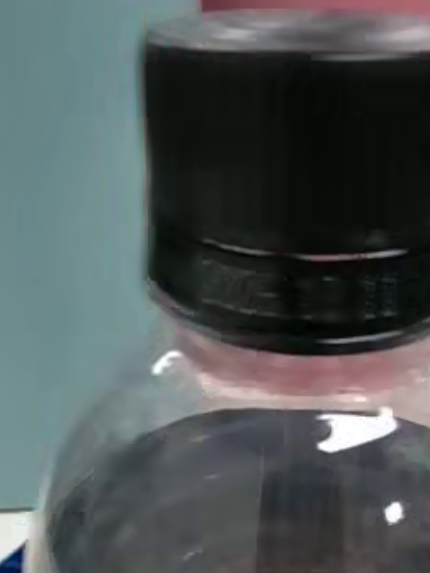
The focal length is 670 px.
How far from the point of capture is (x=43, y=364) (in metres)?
0.230

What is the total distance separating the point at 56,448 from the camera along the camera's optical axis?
0.245 m

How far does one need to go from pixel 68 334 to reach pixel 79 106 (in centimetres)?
7.4

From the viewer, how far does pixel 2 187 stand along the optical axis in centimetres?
20.0

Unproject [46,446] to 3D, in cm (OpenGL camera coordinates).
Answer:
(-6.1, -5.8, -24.4)

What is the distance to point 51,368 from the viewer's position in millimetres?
231

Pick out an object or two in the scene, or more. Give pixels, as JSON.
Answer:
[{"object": "bottle", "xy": [308, 555]}]

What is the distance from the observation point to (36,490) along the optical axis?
25.3cm

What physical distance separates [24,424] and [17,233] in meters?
0.072

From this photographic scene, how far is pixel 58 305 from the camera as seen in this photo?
22.2 cm

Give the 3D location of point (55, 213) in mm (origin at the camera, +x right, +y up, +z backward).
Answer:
(-48, 22, -208)

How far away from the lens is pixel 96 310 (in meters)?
0.230

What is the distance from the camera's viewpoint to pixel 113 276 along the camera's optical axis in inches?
8.98

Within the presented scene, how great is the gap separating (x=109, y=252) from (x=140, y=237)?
1.2 cm
